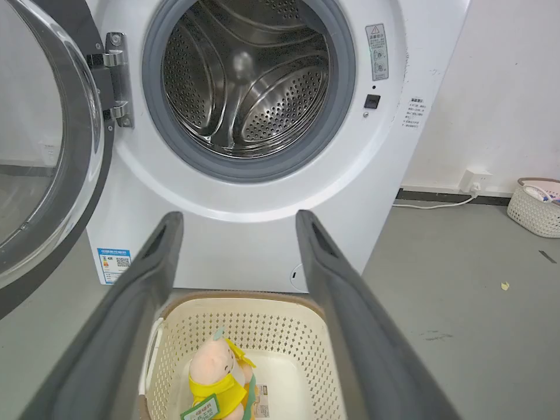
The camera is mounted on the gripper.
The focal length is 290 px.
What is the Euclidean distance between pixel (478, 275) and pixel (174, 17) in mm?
1041 millimetres
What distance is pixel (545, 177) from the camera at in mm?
1290 millimetres
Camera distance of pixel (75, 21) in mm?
296 millimetres
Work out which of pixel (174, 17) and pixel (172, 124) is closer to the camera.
pixel (174, 17)
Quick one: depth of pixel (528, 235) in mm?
1165 millimetres
